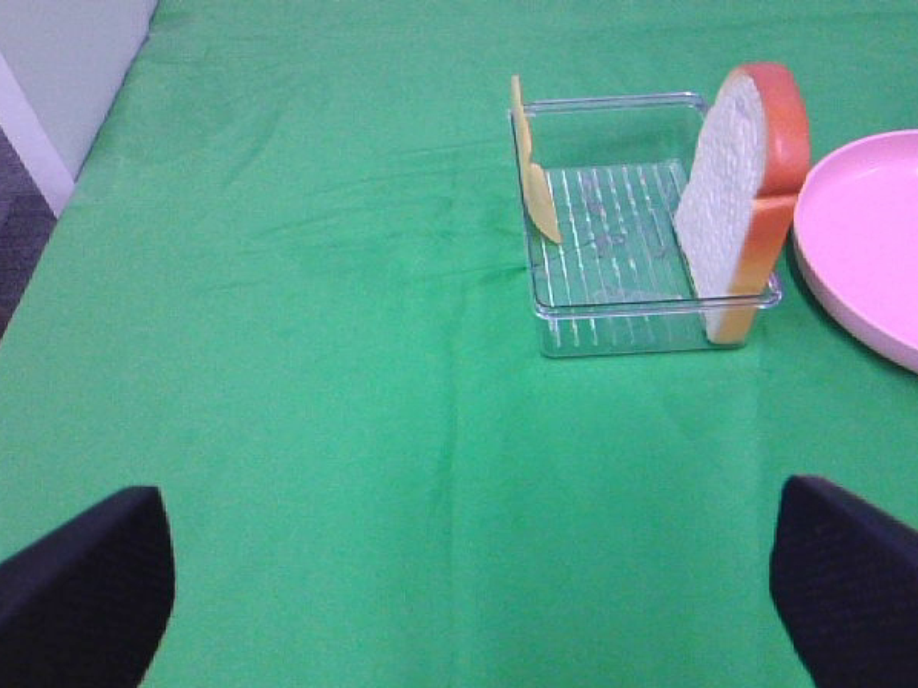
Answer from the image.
Pointing the fingers straight at the bread at (748, 172) calls for a shift of 0.140 m right and 0.014 m up.
In the pointing direction, the distance still to close between the jaws and the bread at (748, 172) is 0.274 m.
